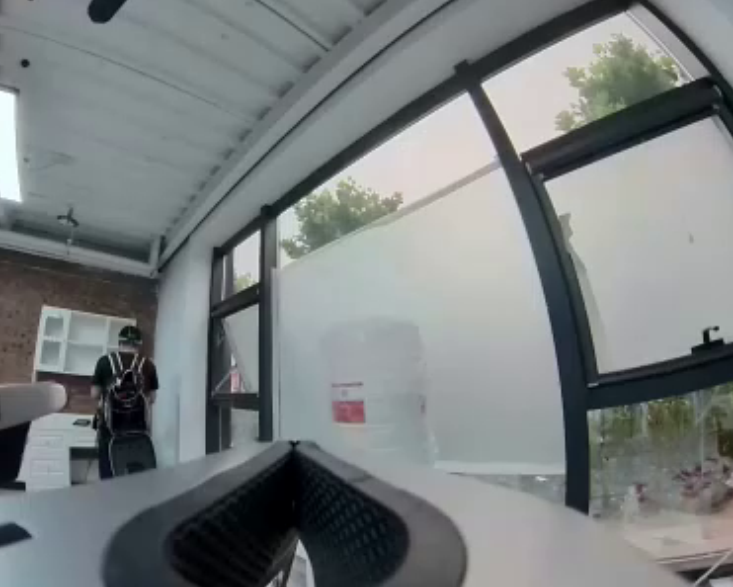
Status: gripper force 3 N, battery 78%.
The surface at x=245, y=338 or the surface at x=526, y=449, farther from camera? That's the surface at x=245, y=338.
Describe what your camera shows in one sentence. A room with a white ceiling, large dark-framed windows partly covered by a translucent white film, and a person wearing a backpack-like harness standing near white cabinets against a brick wall, with dark gripper fingers in the foreground.
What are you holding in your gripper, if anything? Nothing visible; the fingertips look closed together.
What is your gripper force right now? 3 N
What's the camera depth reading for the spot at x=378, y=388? Approximately 0.68 m.
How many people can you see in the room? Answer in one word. One
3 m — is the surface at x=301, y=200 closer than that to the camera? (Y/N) Y
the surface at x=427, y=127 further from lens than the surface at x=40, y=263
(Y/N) N
